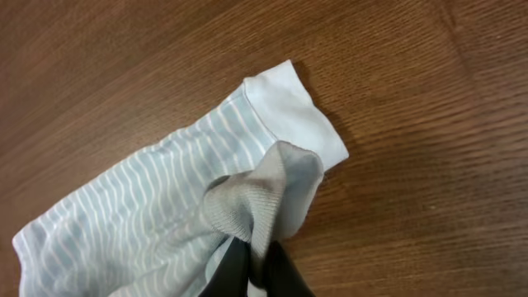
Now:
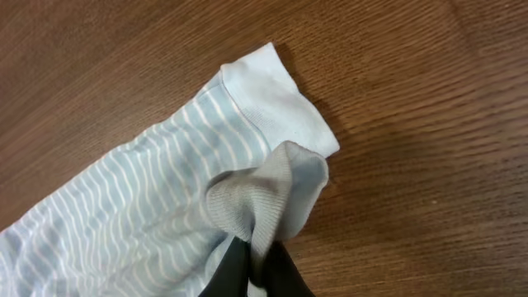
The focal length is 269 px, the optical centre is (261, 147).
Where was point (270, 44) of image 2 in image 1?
[288, 61]
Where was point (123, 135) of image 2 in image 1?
[148, 138]
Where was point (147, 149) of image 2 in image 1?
[170, 151]
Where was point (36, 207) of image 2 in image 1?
[62, 202]
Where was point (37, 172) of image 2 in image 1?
[64, 170]
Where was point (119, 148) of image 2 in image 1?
[144, 149]
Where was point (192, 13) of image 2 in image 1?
[217, 30]
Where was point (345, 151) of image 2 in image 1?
[353, 159]
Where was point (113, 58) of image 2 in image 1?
[142, 68]
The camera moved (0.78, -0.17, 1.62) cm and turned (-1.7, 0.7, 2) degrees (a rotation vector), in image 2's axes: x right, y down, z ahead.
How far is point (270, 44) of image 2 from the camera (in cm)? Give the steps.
In image 1: (288, 61)
Lens distortion: small
Corrected for the turn = (288, 61) rotated by (1.7, -0.7, -2) degrees = (282, 51)
Disparity in x = 282 - 270 = 12 px
Pixels from centre = 282 - 261 = 21 px
Depth = (focal length * move right - pixels from centre * move ahead) / disparity = (269 * 0.78 - 21 * 1.62) / 12 = (209.82 - 34.02) / 12 = 175.8 / 12 = 14.7 cm
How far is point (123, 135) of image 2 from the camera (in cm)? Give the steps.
In image 1: (148, 138)
Lens distortion: small
Corrected for the turn = (148, 138) rotated by (1.7, -0.7, -2) degrees = (144, 134)
Disparity in x = 144 - 123 = 21 px
Pixels from centre = 144 - 261 = -117 px
Depth = (focal length * move right - pixels from centre * move ahead) / disparity = (269 * 0.78 - (-117) * 1.62) / 21 = (209.82 - (-189.54)) / 21 = 399.36 / 21 = 19.0 cm
